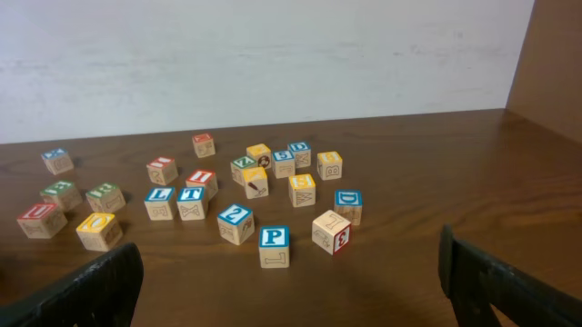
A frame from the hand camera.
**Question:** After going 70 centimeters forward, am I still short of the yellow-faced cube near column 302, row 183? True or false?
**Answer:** False.

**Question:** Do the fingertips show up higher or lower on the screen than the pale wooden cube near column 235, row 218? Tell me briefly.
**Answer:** In the photo, the fingertips appear lower than the pale wooden cube near column 235, row 218.

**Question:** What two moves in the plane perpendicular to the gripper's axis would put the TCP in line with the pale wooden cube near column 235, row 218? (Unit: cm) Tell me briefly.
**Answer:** You'd move 6.0 centimeters to the left and 12.0 centimeters down.

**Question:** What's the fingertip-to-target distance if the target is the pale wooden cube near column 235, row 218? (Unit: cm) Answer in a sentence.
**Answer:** The separation between the fingertips and the pale wooden cube near column 235, row 218 measures 23.9 centimeters.

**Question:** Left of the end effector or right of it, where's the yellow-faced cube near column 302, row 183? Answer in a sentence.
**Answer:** To center on the yellow-faced cube near column 302, row 183, the arm must translate right.

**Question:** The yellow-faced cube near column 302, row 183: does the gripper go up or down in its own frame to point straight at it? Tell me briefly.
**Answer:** Move the gripper down.

